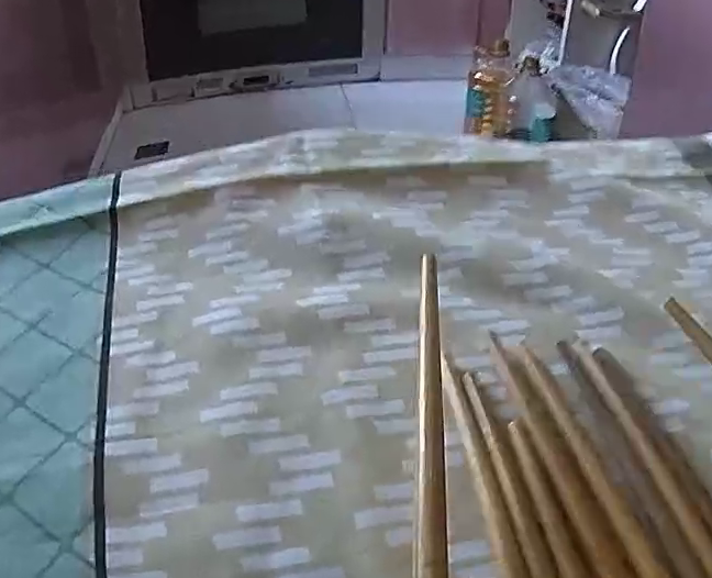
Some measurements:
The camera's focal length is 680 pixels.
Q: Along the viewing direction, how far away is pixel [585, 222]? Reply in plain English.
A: Pixel [585, 222] is at a depth of 0.267 m.
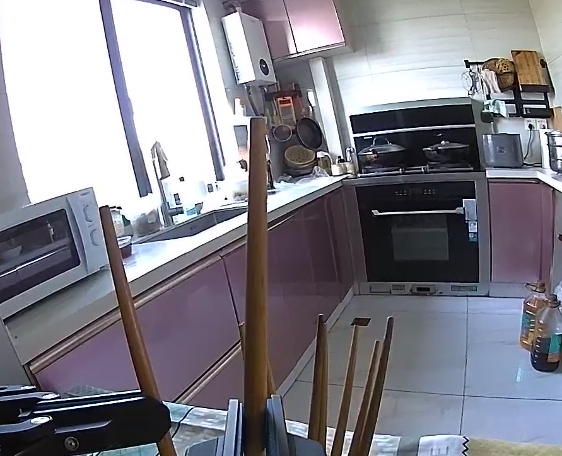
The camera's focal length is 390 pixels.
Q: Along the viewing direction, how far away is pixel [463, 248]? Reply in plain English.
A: Pixel [463, 248] is at a depth of 2.240 m.
